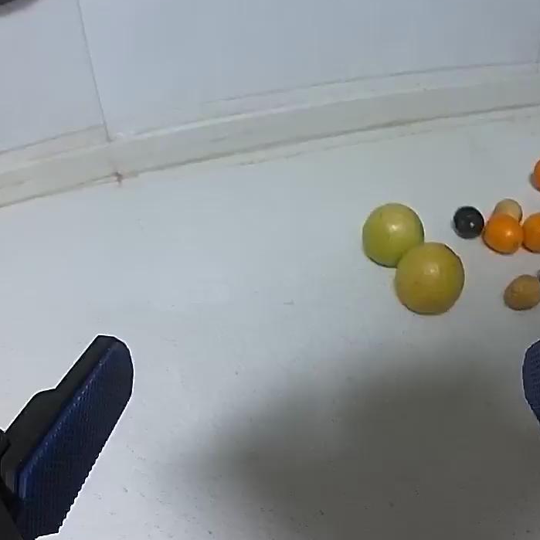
If the camera stays put, does the yellow-green fruit at x=429, y=279 need to go right or left to end up horizontally centred? -> Left
In terms of width, is the yellow-green fruit at x=429, y=279 smaller than 2cm? Write 1 for yes and 0 for no. -> 0
